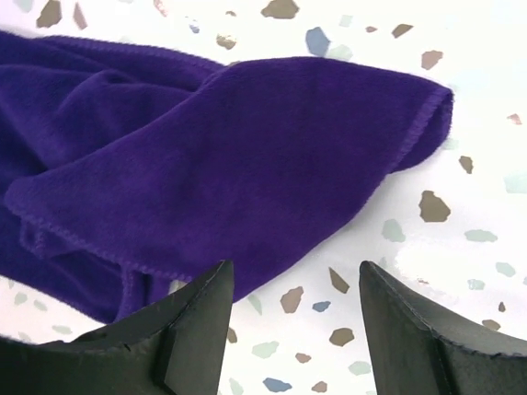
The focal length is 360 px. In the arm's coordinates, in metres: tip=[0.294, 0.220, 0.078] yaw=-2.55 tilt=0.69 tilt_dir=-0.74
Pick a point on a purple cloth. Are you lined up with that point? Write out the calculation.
Purple cloth: at (154, 165)
Spot straight below the gripper: (313, 241)
Error right in the picture: about -0.068 m
Error up in the picture: about 0.041 m
Picture right, in the arm's axes = (cos(yaw), sin(yaw)) = (cos(-2.55), sin(-2.55)) = (-0.830, -0.558)
Picture up, in the arm's axes = (-sin(yaw), cos(yaw)) = (0.558, -0.830)
Move = error right * picture right + error up * picture up = -0.068 * (-0.830, -0.558) + 0.041 * (0.558, -0.830) = (0.079, 0.004) m
Target = tip + move = (0.294, 0.220) + (0.079, 0.004) = (0.373, 0.224) m
Length of the move = sqrt(0.079^2 + 0.004^2) = 0.079 m
Lined up (within 0.02 m)? 0.079 >= 0.02, so no
